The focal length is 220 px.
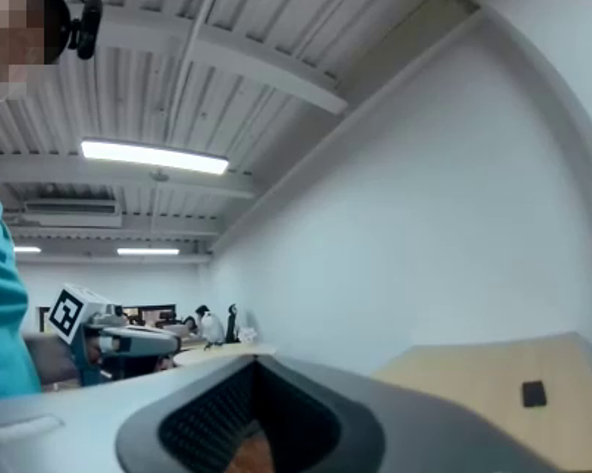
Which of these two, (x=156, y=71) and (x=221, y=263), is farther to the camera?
(x=221, y=263)

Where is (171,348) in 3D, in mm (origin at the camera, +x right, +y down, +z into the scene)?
(-150, 139, 224)

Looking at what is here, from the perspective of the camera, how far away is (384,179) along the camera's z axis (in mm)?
1637

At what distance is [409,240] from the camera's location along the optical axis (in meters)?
1.481

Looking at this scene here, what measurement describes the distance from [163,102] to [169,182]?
0.926 meters

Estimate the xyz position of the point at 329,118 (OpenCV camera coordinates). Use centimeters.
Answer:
(32.1, -104.3, 188.1)

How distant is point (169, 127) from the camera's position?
4.658 ft

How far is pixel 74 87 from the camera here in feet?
3.420

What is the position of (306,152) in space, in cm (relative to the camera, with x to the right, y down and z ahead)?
(11.4, -82.5, 213.4)

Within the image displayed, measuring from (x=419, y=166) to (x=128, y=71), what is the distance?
2204 millimetres

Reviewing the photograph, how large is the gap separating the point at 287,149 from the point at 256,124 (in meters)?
0.439

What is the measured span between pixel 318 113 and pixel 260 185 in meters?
1.188

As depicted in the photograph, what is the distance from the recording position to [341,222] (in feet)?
6.400

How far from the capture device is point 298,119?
2.166m

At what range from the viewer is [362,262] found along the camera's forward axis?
69.68 inches

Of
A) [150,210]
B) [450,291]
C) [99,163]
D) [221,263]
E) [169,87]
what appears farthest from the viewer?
[221,263]

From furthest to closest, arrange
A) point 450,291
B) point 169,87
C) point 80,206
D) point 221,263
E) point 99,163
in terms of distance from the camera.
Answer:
point 221,263, point 80,206, point 99,163, point 169,87, point 450,291

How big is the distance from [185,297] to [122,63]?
14.555 ft

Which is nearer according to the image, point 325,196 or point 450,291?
point 450,291

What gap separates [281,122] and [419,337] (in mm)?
2216

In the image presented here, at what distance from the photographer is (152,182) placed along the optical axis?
82.55 inches

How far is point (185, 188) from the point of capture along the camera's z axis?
2388 millimetres

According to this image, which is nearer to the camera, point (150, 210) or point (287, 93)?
point (287, 93)
